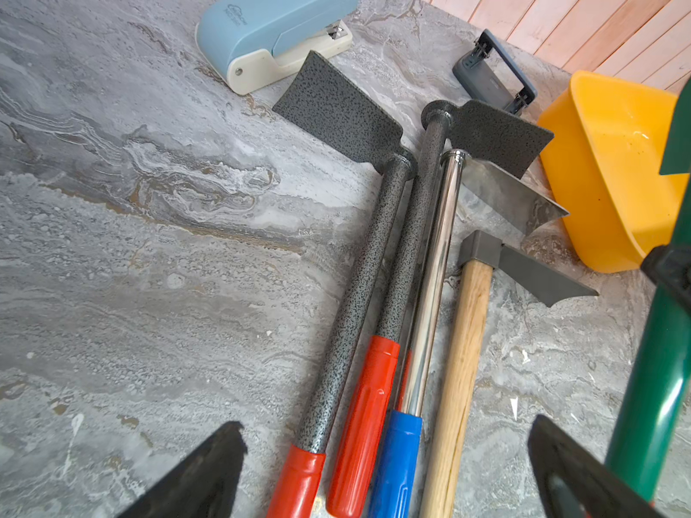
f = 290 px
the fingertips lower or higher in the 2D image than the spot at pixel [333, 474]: Higher
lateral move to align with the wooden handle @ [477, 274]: Right: 8.4 centimetres
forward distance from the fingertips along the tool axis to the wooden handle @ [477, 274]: 17.3 centimetres
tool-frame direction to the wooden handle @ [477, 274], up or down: Down
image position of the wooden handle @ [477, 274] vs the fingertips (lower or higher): Higher
